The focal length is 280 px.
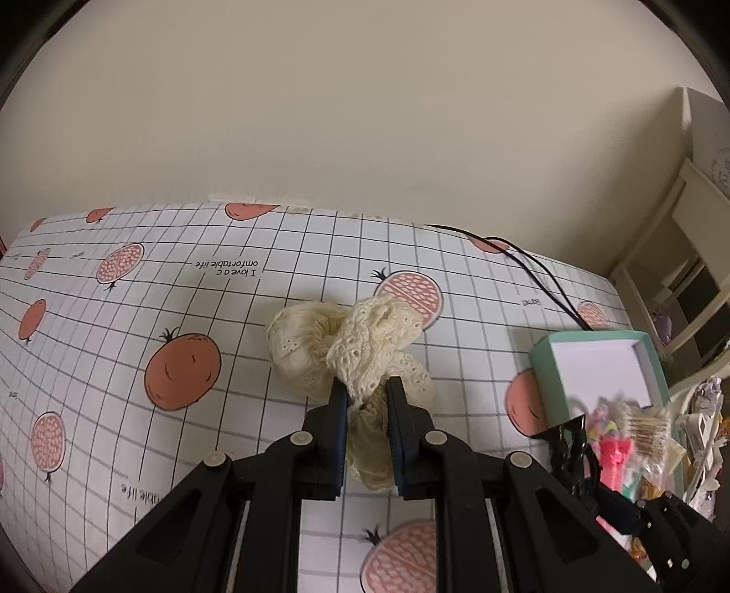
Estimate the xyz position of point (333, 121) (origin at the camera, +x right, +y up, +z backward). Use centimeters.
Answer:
(-3.4, 22.5, -27.0)

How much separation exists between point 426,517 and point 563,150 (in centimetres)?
43.3

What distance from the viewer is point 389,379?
0.367ft

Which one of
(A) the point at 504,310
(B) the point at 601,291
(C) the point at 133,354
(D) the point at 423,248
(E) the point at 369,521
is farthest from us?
(B) the point at 601,291

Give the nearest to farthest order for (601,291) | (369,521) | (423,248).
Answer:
1. (369,521)
2. (423,248)
3. (601,291)

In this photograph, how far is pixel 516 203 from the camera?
33.7 centimetres

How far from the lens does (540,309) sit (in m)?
0.265

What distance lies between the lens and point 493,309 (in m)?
0.255

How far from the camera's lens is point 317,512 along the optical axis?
0.141 meters

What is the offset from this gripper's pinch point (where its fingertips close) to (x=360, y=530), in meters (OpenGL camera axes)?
(-0.002, -0.100, -0.006)

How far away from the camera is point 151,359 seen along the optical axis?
17.7cm

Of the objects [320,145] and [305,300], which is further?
[320,145]

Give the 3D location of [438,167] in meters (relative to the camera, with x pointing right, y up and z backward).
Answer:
(0.096, 0.187, -0.312)

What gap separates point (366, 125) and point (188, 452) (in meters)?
0.361

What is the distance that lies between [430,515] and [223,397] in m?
0.163

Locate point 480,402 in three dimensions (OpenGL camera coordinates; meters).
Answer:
(0.091, -0.069, -0.198)

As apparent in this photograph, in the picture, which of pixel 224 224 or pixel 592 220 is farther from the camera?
pixel 592 220

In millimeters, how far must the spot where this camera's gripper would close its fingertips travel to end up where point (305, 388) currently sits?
29

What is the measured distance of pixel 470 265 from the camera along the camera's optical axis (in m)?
0.286

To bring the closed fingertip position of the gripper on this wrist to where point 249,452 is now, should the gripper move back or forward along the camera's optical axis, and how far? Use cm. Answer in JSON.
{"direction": "forward", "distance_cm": 2.6}

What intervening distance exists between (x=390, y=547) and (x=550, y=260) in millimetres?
379

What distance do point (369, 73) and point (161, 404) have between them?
0.368 metres

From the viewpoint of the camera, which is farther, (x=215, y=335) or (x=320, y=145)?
(x=320, y=145)

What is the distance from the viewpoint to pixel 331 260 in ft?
0.858

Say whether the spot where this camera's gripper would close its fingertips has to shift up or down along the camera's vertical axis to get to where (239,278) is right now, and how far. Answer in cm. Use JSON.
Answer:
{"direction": "up", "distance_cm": 6.7}

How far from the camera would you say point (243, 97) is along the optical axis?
23.6 cm

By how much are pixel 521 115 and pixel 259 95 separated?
0.313 metres
